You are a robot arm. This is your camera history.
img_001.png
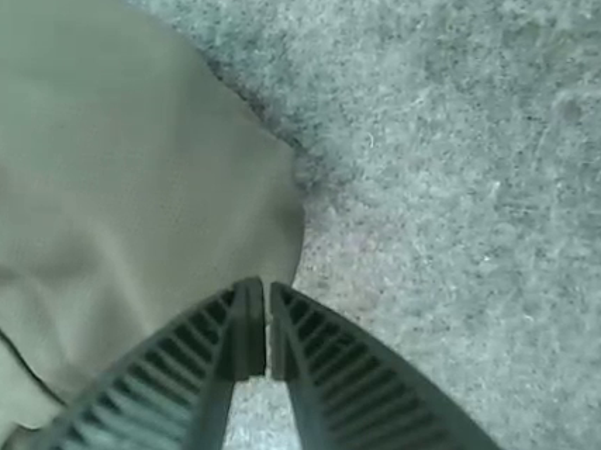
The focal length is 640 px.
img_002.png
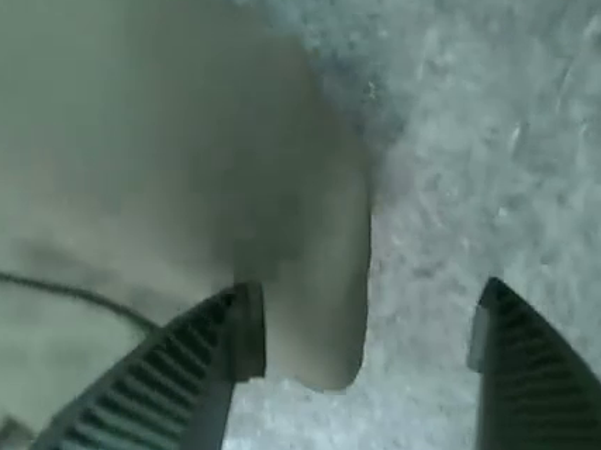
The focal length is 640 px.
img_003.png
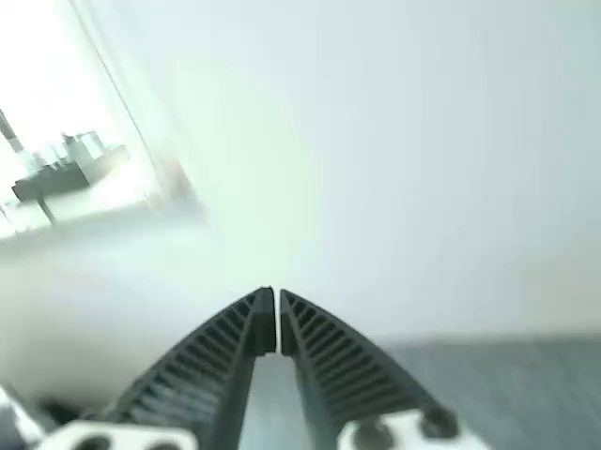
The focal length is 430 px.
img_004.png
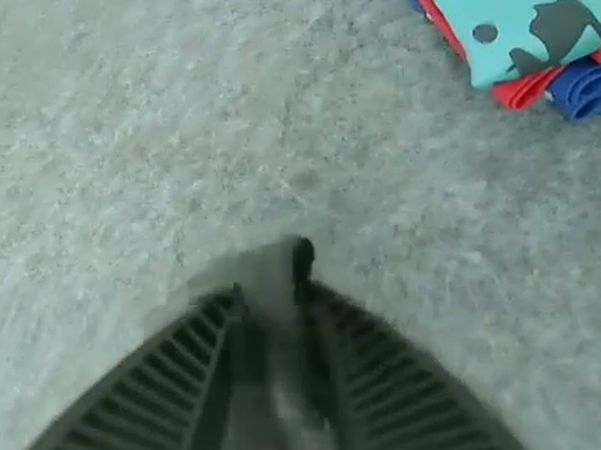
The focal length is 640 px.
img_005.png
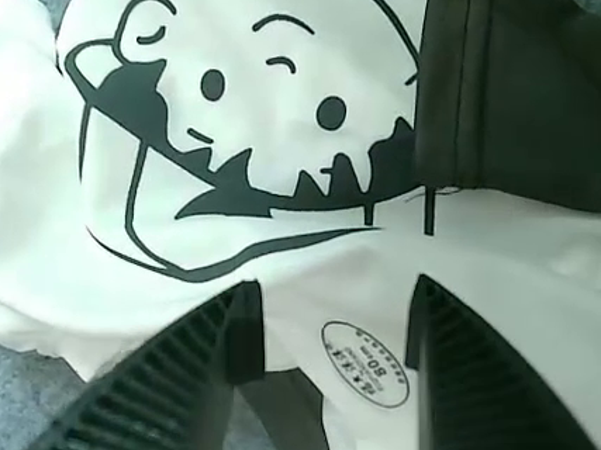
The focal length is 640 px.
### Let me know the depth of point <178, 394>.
It's roughly 100 millimeters from the lens.

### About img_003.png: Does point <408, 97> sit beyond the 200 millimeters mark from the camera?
yes

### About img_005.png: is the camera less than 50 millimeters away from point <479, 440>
no

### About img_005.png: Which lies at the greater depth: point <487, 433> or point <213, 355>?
Point <213, 355> is further.

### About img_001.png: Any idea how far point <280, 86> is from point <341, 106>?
Estimated: 22 millimeters.

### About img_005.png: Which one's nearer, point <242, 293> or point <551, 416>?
Going with point <551, 416>.

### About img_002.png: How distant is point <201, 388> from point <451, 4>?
132 millimeters or so.

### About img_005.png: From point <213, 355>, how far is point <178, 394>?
About 11 millimeters apart.

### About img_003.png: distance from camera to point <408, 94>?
Close to 395 millimeters.

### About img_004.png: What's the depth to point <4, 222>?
Looks like 287 millimeters.

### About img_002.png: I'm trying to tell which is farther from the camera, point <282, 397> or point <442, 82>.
Point <282, 397> is farther.

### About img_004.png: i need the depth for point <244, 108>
277 millimeters, roughly.

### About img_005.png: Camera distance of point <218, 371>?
It's about 110 millimeters away.

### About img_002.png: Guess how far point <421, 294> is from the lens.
Maybe 221 millimeters.

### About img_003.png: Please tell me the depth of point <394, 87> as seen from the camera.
Roughly 395 millimeters.

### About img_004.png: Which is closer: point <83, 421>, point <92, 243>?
I'd say point <83, 421>.

